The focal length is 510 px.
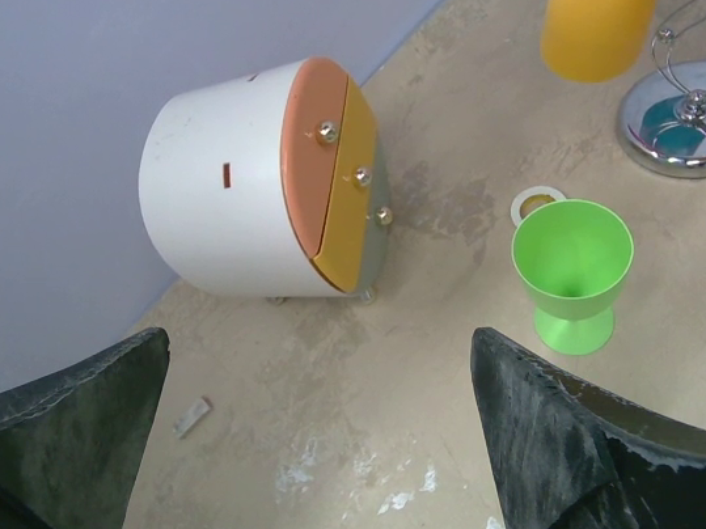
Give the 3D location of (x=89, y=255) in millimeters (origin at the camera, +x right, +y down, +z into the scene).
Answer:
(-342, -11, 654)

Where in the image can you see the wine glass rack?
[694,113]

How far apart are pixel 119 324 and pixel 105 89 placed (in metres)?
0.341

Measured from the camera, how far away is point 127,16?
538 millimetres

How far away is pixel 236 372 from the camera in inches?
25.32

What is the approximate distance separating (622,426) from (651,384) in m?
0.460

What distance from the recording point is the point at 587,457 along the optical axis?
8.1cm

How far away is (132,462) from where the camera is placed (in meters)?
0.124

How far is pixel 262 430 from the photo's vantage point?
59.5 centimetres

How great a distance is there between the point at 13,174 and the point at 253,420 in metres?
0.385

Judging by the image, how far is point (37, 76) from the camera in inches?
20.20

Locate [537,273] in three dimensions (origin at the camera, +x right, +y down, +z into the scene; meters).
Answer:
(0.157, 0.007, 0.435)

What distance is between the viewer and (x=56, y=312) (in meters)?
0.665

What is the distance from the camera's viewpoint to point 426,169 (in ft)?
2.185

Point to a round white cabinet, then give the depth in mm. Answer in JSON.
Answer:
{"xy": [263, 191], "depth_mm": 429}

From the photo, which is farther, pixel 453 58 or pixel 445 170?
pixel 453 58

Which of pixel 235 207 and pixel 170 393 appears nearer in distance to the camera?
pixel 235 207

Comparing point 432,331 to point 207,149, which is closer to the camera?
point 207,149

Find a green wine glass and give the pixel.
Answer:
(573, 265)

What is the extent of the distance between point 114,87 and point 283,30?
0.759ft
